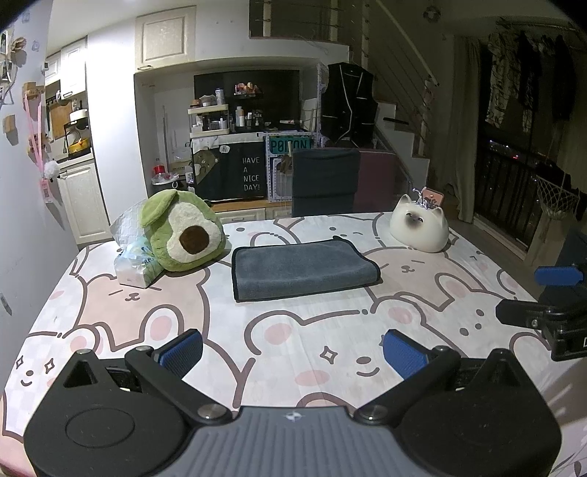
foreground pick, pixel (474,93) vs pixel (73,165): Pixel (73,165)
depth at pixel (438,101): 2.36 meters
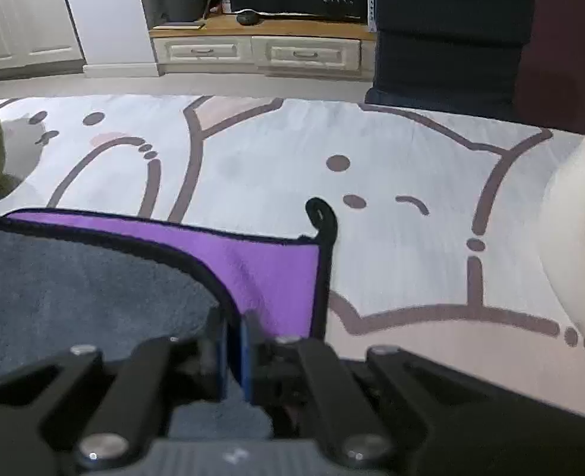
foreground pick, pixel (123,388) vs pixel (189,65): Pixel (123,388)
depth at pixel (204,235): 0.31 meters
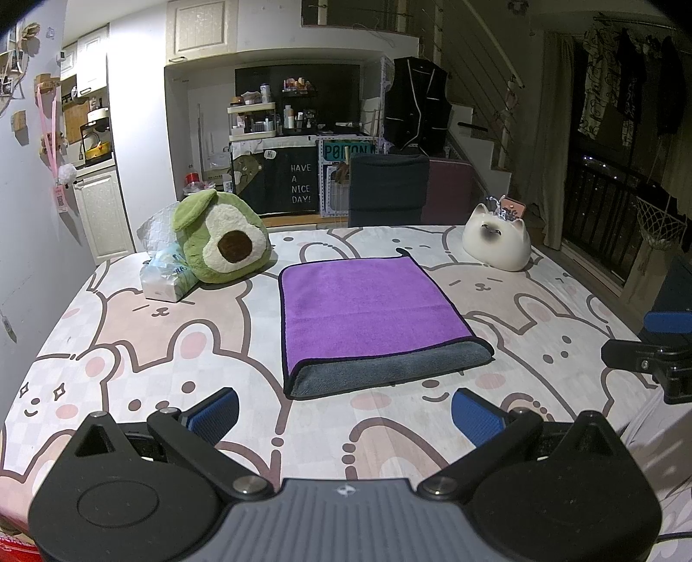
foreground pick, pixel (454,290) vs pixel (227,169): Pixel (454,290)
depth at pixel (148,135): 1.62 meters
